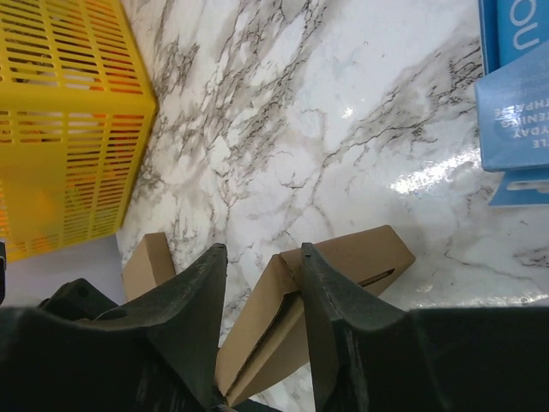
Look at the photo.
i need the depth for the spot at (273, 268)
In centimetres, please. 15.3cm
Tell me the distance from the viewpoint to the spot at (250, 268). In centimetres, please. 32.6cm
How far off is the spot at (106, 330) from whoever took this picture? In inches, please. 1.8in
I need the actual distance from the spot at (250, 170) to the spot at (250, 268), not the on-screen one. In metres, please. 0.094m
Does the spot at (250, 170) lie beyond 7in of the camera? Yes
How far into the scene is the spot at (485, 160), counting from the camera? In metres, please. 0.126m
